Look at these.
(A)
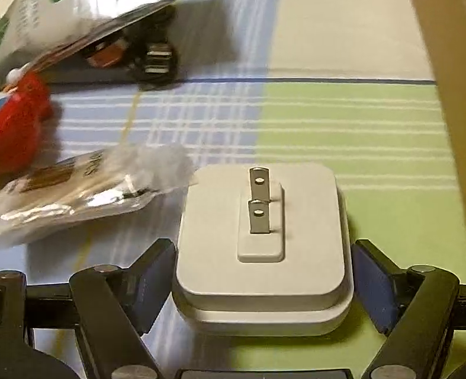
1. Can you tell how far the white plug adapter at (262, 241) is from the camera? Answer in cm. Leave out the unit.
12.9
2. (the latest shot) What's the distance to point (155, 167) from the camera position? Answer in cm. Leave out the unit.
18.1
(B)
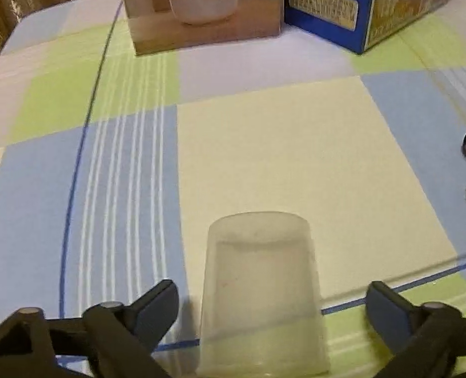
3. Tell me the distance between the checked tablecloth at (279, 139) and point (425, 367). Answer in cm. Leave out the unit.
19.1
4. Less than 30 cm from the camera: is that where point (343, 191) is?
yes
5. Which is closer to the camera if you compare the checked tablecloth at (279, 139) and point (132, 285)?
point (132, 285)
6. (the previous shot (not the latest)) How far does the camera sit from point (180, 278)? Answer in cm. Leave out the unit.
12.6
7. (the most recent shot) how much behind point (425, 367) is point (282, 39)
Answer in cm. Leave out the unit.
25.2
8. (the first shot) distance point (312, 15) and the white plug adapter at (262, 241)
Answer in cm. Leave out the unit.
20.5
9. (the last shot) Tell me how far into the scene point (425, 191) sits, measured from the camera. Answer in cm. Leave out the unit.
20.6
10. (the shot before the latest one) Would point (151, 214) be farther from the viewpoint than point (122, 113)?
no
